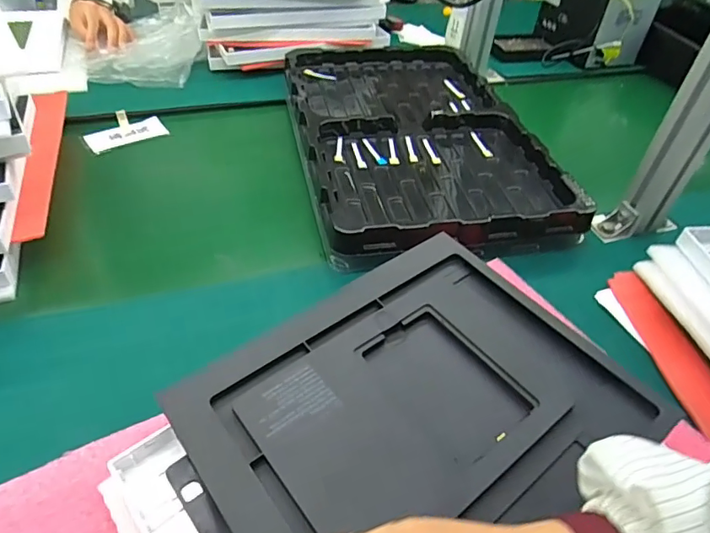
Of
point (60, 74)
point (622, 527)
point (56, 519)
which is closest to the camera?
point (622, 527)

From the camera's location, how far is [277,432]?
33.8 cm

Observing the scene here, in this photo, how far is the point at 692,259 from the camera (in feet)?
1.58

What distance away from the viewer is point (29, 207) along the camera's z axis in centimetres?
52.5

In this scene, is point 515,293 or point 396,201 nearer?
point 515,293

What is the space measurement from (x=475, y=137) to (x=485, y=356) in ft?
1.31

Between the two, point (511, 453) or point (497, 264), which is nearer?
point (511, 453)

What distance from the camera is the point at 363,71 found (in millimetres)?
827

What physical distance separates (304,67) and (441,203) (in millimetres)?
382

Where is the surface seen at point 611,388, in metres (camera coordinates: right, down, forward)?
(0.195, 0.092, 0.377)

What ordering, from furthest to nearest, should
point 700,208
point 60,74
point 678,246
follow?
1. point 700,208
2. point 60,74
3. point 678,246

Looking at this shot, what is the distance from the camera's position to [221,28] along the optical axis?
0.82 m

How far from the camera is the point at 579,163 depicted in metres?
1.13

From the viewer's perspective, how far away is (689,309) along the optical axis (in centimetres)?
44.7

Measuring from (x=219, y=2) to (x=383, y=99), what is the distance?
313 millimetres

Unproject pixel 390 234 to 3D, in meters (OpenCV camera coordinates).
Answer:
(0.037, -0.034, 0.514)

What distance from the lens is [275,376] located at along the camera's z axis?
14.48 inches

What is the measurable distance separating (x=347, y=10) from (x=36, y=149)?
0.54 m

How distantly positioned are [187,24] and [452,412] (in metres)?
0.83

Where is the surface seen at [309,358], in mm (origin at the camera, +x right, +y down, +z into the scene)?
(-34, 70, 378)

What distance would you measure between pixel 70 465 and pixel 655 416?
16.61 inches

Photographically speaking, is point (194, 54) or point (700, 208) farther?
point (700, 208)

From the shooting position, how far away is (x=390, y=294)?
0.43m
